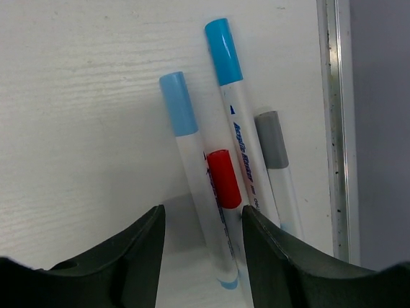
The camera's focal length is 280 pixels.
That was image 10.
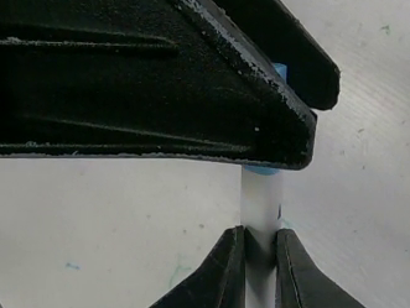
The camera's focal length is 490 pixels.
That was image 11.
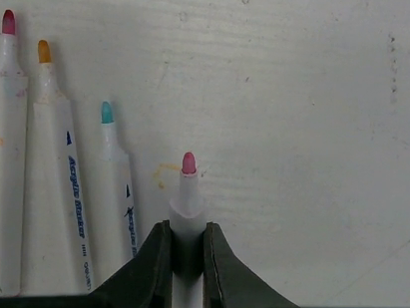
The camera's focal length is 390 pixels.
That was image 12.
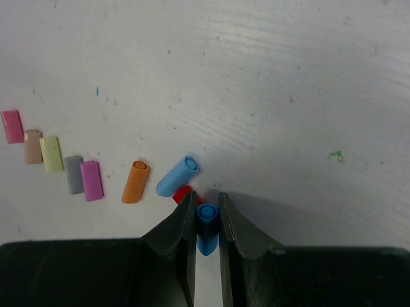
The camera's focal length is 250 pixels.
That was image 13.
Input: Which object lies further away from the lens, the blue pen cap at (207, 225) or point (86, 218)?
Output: Point (86, 218).
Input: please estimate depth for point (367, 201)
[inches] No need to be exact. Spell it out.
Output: Five inches.
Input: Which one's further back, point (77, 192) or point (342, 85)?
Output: Point (77, 192).
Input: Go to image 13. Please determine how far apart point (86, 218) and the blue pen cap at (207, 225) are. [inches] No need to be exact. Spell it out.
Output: Six inches.
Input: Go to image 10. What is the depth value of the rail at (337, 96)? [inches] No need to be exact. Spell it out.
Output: Seven inches.
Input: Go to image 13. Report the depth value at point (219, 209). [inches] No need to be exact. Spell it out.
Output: Five inches.
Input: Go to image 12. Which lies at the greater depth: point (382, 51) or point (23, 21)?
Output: Point (382, 51).
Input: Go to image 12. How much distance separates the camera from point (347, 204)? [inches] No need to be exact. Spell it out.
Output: Seven inches.
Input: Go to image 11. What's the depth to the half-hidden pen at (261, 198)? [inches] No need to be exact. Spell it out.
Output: Five inches.
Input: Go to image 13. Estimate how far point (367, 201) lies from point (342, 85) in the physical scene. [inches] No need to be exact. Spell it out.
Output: Two inches.
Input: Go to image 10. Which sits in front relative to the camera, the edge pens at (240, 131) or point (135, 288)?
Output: Point (135, 288).
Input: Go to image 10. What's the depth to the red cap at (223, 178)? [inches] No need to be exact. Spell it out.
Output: Six inches.
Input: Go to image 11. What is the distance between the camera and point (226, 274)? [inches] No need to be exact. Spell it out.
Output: Four inches.
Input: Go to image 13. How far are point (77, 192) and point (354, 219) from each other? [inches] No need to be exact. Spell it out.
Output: Eight inches.
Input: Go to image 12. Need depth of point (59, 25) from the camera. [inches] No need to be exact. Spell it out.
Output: Five inches.
